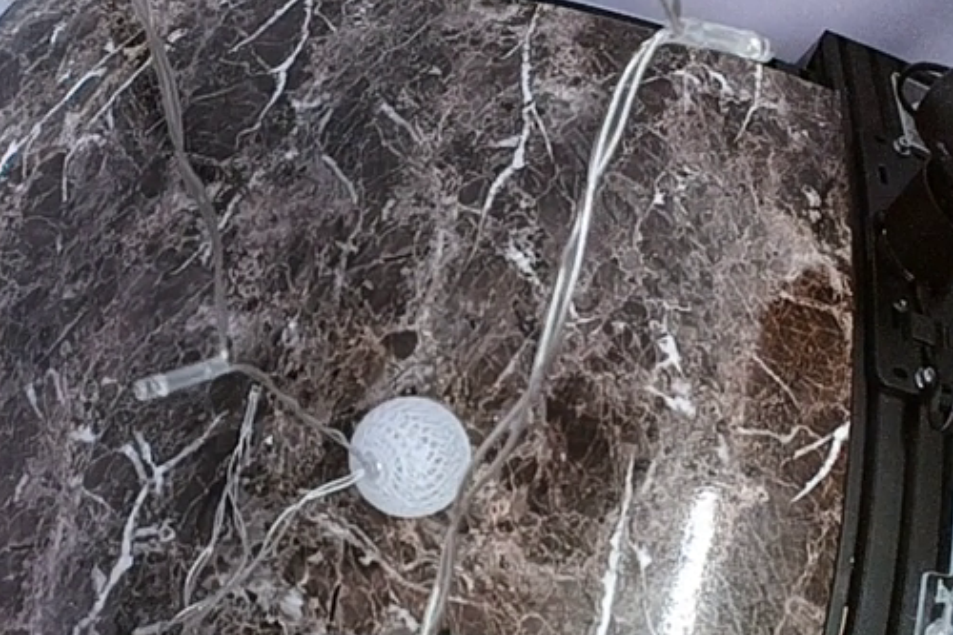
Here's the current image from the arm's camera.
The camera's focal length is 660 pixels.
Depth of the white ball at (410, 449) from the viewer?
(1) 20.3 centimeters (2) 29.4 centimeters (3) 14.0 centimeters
2

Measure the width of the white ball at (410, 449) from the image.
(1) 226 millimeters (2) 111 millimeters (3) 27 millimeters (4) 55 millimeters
4

